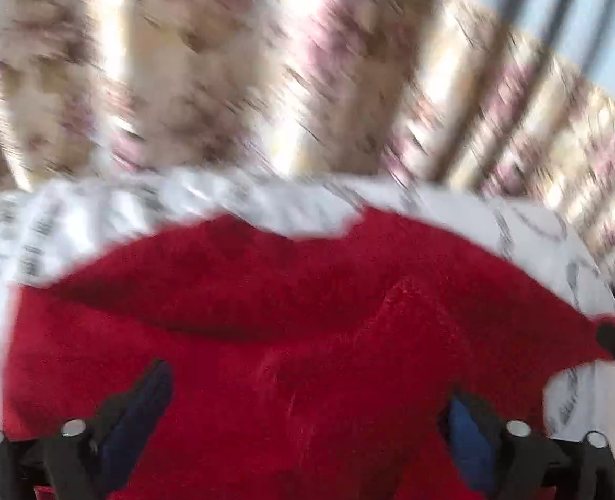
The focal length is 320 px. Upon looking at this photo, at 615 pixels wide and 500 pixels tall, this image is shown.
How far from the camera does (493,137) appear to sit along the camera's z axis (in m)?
0.447

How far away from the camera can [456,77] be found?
36.2 centimetres

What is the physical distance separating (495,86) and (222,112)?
0.430m

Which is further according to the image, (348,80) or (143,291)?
(348,80)

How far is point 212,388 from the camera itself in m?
0.183

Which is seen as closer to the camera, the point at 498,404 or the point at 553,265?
the point at 498,404

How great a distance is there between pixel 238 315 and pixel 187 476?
11.4cm

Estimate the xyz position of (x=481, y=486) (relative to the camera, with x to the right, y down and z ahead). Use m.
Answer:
(0.049, 0.062, 0.060)

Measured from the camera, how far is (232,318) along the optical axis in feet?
0.700

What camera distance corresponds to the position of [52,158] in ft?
1.345

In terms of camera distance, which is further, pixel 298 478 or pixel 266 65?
pixel 266 65

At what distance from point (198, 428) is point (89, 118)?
0.526 m

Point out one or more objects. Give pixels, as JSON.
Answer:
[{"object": "red garment", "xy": [294, 357]}]

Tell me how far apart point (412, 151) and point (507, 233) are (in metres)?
0.189

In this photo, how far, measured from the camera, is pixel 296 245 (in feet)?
0.891

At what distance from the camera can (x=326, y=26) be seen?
300 mm

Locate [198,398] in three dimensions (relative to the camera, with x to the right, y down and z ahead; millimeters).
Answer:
(-67, 91, 176)

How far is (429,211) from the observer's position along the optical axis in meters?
0.362
